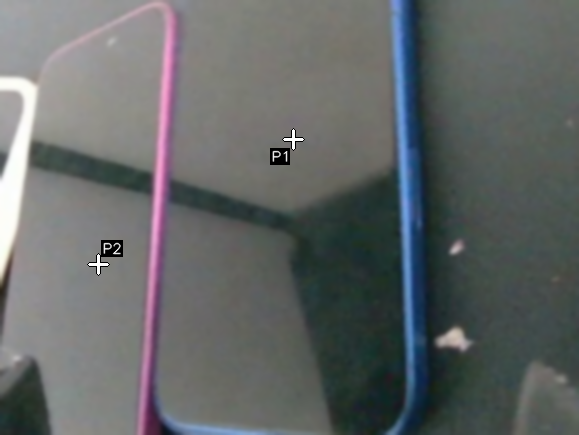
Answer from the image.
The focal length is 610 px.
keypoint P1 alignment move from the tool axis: right 2 mm and up 20 mm
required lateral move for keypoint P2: left
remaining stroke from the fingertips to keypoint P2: 76 mm
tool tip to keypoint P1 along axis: 61 mm
